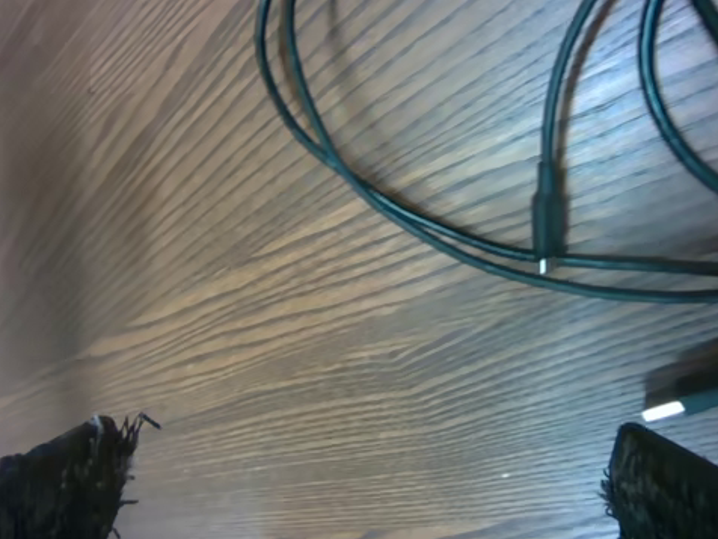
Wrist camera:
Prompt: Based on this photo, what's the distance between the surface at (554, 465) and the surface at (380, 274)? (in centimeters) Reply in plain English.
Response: The direct distance between the surface at (554, 465) and the surface at (380, 274) works out to 11.2 cm.

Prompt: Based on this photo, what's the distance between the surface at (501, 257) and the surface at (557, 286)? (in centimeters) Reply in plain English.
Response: The direct distance between the surface at (501, 257) and the surface at (557, 286) works out to 2.5 cm.

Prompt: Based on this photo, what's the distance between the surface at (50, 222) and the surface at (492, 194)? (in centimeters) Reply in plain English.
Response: The direct distance between the surface at (50, 222) and the surface at (492, 194) works out to 32.8 cm.

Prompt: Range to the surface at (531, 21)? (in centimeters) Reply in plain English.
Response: The distance between the lens and the surface at (531, 21) is 17.4 cm.

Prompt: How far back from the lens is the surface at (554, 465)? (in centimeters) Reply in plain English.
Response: From the viewpoint of this photo, the surface at (554, 465) is 20.6 cm away.

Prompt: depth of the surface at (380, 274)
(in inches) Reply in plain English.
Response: The surface at (380, 274) has a depth from the camera of 9.0 in.

